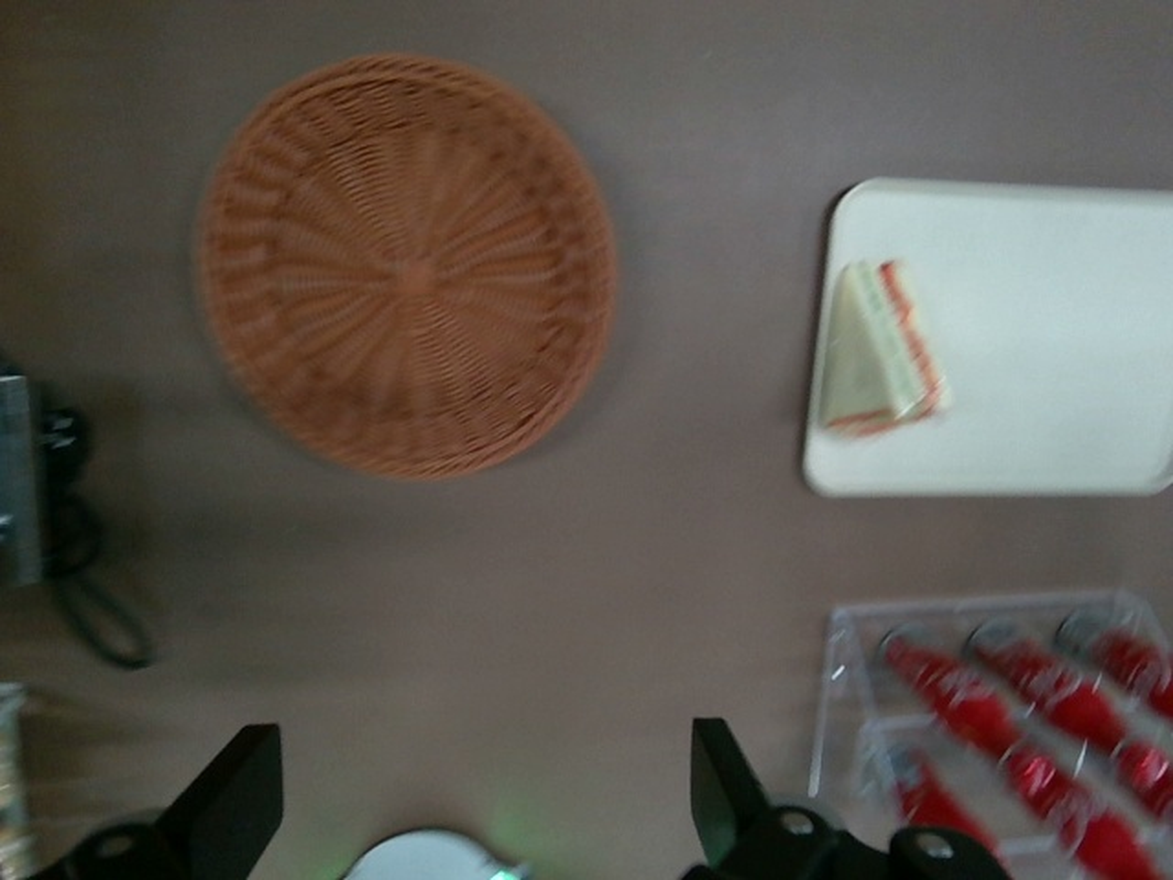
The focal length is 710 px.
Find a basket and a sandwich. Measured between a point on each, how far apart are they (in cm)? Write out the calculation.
Basket: pixel (405, 266), depth: about 54.1 cm
Sandwich: pixel (880, 349), depth: about 55.8 cm
Difference across the image: about 37.4 cm
Depth difference = 55.8 - 54.1 = 1.7 cm
Straight-line distance = sqrt(difference across the image^2 + depth difference^2) = sqrt(37.4^2 + 1.7^2) = 37.4 cm
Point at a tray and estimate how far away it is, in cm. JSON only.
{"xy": [1045, 310], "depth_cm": 61.8}
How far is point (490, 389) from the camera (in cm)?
57.0
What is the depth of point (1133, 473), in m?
0.67
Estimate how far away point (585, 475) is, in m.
0.61
